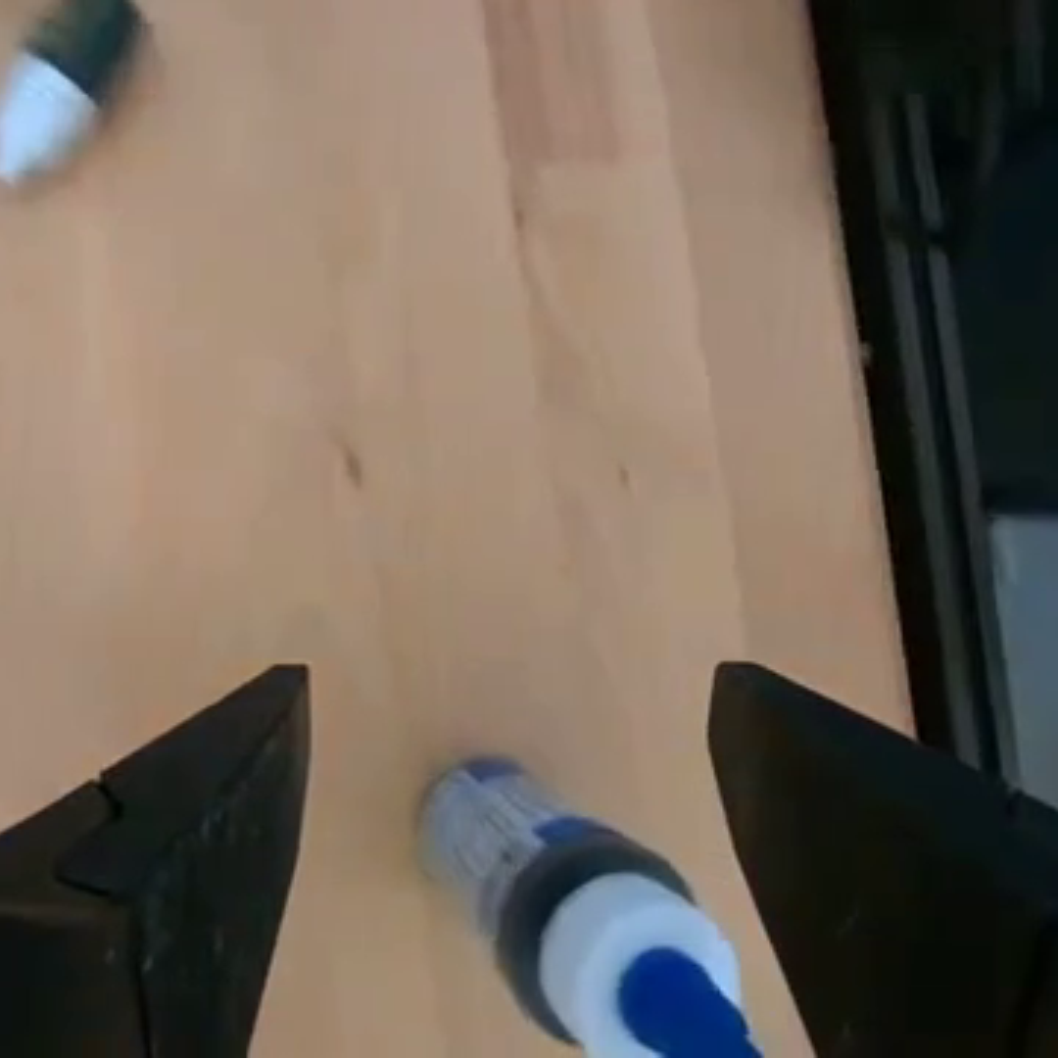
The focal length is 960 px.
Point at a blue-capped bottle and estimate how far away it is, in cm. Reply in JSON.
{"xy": [618, 968], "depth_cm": 14.7}
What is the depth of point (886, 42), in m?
0.294
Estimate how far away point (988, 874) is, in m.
0.060
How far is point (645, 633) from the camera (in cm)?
26.5
